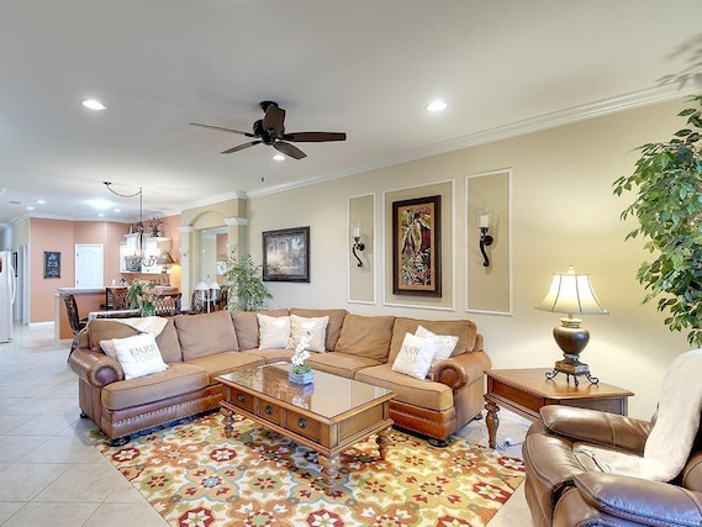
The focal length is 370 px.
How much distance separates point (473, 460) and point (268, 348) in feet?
8.72

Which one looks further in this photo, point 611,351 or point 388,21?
point 611,351

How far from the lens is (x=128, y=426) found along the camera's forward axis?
3.07 metres

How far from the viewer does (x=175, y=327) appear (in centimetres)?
414

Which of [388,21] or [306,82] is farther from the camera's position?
[306,82]

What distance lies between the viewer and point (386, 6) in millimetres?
1861

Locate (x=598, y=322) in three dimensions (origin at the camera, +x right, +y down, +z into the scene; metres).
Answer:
(2.04, 0.49, 3.00)

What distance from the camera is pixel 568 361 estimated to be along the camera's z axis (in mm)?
2679

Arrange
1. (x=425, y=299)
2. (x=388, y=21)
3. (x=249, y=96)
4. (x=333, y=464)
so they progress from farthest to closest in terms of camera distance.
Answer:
(x=425, y=299)
(x=249, y=96)
(x=333, y=464)
(x=388, y=21)

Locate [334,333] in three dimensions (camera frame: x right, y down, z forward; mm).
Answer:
(-196, 874, 4586)

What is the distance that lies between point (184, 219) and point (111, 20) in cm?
604

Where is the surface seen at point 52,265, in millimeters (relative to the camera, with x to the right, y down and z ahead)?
(-7306, 62, 9172)

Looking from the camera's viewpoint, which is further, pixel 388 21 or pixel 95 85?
pixel 95 85

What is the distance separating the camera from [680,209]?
6.75ft

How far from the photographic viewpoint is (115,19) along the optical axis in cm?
196

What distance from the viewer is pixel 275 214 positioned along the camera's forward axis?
19.7ft

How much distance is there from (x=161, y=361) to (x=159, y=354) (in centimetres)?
8

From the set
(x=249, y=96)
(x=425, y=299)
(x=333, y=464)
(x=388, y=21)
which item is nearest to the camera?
(x=388, y=21)

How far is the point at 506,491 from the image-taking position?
239 cm

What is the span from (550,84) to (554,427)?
7.60 ft

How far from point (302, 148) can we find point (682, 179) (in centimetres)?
329

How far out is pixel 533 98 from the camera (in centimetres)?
286

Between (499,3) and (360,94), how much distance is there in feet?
3.92
